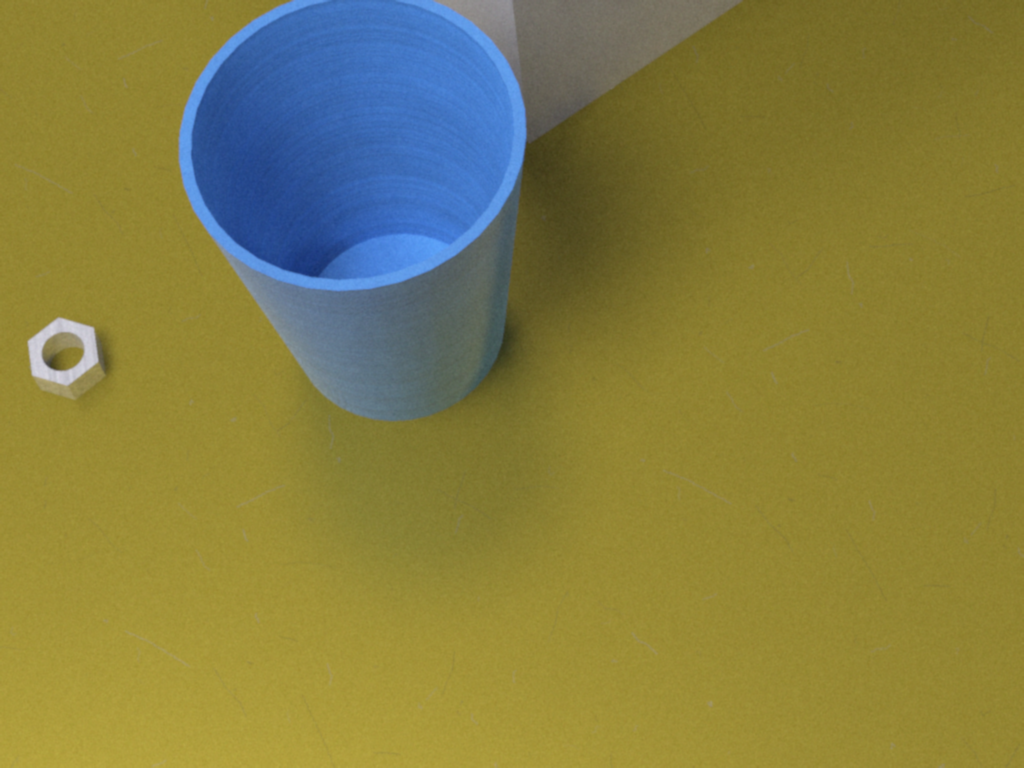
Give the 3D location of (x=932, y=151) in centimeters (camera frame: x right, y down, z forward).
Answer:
(12.4, -6.9, 72.6)

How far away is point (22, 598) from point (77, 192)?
0.424 feet

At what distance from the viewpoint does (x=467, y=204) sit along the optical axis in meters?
0.693

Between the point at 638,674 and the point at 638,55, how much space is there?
0.191m

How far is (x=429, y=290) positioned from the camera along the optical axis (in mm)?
610

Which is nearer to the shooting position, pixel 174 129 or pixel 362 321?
pixel 362 321

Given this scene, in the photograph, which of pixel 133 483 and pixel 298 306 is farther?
pixel 133 483

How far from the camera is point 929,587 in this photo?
0.670 meters

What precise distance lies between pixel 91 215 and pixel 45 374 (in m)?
0.058

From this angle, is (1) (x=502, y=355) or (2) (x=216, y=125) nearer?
(2) (x=216, y=125)

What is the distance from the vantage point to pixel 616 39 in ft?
2.365

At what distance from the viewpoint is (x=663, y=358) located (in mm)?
704

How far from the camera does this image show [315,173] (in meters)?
0.686

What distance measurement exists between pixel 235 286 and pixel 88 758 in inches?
5.75

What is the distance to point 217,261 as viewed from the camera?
2.385 feet

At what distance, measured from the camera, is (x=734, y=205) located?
723 millimetres

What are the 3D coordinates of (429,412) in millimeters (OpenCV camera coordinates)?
(-23, 8, 699)
